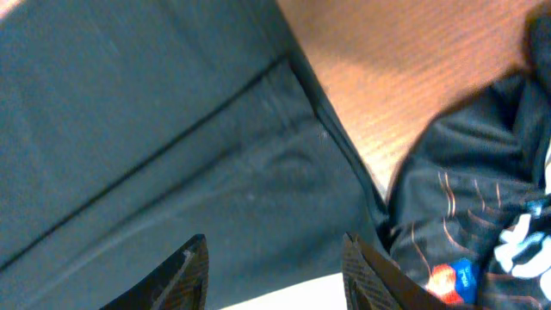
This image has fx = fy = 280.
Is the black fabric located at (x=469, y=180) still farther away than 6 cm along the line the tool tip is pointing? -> Yep.
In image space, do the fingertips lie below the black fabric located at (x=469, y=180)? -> Yep.
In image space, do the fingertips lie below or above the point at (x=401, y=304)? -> Above.
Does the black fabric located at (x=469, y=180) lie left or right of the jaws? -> Right.
